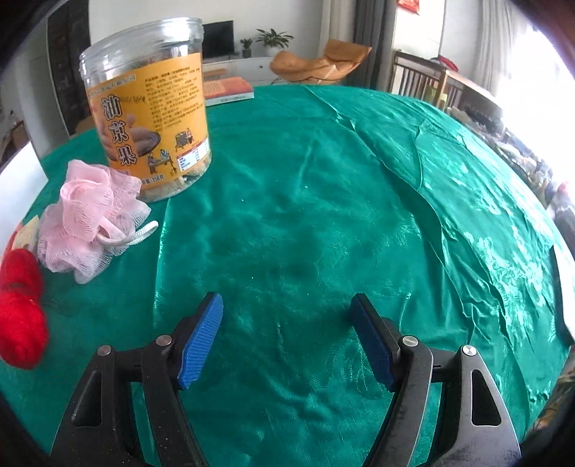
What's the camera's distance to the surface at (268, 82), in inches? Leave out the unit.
86.5
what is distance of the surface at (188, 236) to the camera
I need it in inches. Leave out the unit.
6.2
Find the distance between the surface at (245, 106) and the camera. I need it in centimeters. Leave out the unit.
33.6
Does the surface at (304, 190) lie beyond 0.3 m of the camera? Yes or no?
no
